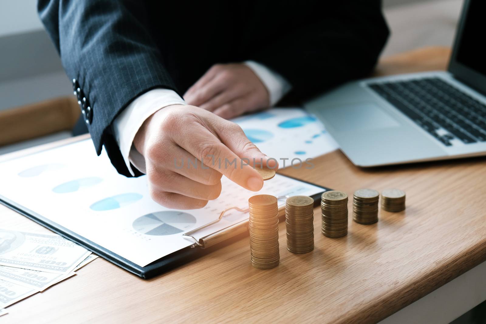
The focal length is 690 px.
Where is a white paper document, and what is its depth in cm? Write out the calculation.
Pixel: (286, 134)
Edge pixels: (231, 120), (338, 146)
Size in pixels = √((338 - 231)² + (146 - 120)²) = 110 px
True size ≈ 13.3 cm
Distance from the camera = focal length · true size / size in pixels = 690 · 13.3 / 110 = 83.4 cm
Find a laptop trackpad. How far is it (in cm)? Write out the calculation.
Pixel: (359, 117)
Edge pixels: (325, 115), (399, 124)
Size in pixels = √((399 - 325)² + (124 - 115)²) = 75 px
True size ≈ 9.3 cm
Distance from the camera = focal length · true size / size in pixels = 690 · 9.3 / 75 = 85.6 cm
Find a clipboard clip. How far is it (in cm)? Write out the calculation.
Pixel: (216, 221)
Edge pixels: (182, 235), (288, 195)
Size in pixels = √((288 - 182)² + (235 - 195)²) = 113 px
True size ≈ 9.9 cm
Distance from the camera = focal length · true size / size in pixels = 690 · 9.9 / 113 = 60.5 cm
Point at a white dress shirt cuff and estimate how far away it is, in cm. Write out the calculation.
Pixel: (136, 122)
Edge pixels: (121, 154), (160, 89)
Size in pixels = √((160 - 121)² + (154 - 89)²) = 76 px
True size ≈ 7.3 cm
Distance from the camera = focal length · true size / size in pixels = 690 · 7.3 / 76 = 66.3 cm
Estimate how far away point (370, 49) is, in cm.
105.8
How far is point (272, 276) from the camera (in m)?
0.558
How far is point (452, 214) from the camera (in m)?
0.630
